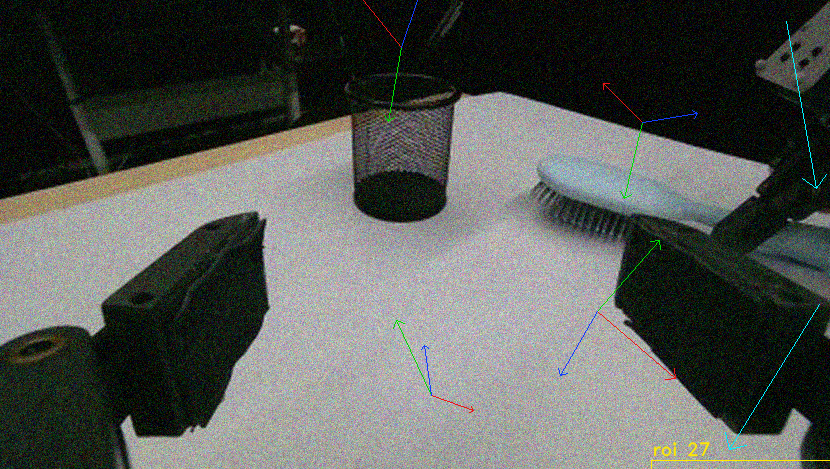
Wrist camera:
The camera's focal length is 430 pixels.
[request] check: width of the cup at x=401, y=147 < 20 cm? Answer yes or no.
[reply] yes
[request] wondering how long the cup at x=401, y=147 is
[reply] Best guess, 12.5 cm.
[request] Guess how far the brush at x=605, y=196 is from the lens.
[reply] The depth is 32.8 cm.
